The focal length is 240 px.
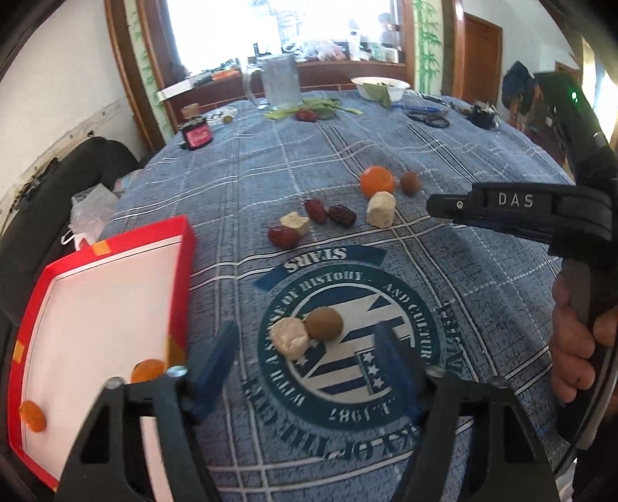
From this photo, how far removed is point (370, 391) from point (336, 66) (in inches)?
42.70

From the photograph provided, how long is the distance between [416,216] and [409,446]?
190mm

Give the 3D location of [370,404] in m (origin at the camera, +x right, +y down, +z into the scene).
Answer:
(0.037, 0.082, 0.116)

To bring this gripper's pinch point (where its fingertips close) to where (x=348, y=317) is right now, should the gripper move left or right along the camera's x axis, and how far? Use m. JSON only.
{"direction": "right", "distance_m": 0.028}

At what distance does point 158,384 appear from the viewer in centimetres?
6.2

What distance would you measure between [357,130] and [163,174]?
335 millimetres

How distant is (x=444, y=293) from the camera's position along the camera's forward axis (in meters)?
0.15

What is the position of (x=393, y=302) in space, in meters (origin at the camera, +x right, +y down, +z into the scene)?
(0.061, 0.029, 0.156)

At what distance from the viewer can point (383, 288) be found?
16.4 cm

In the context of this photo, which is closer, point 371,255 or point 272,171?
point 371,255

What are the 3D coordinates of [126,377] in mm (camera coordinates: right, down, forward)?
(-134, 87, 124)

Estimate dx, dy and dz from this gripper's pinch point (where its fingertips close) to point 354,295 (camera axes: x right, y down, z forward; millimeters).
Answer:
(34, -10, 34)

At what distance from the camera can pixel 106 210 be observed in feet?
1.76

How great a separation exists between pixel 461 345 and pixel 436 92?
4.389 feet

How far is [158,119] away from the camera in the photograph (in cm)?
108.7

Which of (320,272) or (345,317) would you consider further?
(320,272)

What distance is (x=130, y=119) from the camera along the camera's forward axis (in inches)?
41.35

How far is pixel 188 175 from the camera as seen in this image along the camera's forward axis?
31.8 centimetres

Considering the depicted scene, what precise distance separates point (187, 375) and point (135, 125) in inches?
70.53

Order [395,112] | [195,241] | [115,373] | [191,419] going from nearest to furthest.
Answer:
[191,419] < [115,373] < [195,241] < [395,112]

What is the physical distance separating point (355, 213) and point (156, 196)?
0.29 metres

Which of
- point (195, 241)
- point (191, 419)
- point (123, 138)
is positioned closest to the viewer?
point (191, 419)

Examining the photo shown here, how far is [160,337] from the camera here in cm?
14.8

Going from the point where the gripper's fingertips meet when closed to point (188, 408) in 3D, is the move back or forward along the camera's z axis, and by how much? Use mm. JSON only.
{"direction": "back", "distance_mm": 72}

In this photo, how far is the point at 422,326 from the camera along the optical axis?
0.465 ft

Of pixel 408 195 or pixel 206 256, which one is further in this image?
pixel 408 195

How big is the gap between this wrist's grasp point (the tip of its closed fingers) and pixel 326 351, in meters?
0.03
